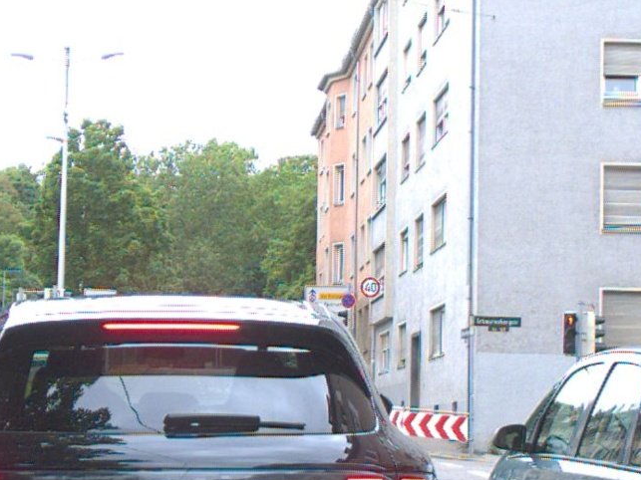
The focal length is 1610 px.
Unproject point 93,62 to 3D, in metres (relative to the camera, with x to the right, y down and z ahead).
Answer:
(-6.64, -4.96, 47.03)

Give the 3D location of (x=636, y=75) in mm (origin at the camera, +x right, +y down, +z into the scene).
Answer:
(7138, -3546, 37520)

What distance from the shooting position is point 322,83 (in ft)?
221

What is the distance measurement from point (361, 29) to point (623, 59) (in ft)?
70.3

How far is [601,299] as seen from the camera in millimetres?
36802

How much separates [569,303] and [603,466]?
97.0 ft

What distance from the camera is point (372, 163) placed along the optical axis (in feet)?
180

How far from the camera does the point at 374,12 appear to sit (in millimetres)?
55596

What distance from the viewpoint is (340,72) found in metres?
65.4

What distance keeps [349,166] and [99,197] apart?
10.5 metres

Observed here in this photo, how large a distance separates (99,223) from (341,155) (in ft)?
34.0

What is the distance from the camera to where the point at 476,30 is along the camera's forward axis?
37947 millimetres

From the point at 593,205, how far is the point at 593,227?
46 cm

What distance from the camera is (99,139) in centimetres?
6215

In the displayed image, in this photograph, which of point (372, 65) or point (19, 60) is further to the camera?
point (372, 65)

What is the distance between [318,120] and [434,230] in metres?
31.8

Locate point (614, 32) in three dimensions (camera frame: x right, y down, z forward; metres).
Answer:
(6.63, -4.47, 37.53)

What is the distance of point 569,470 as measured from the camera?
311 inches

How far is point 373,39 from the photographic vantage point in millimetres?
55198
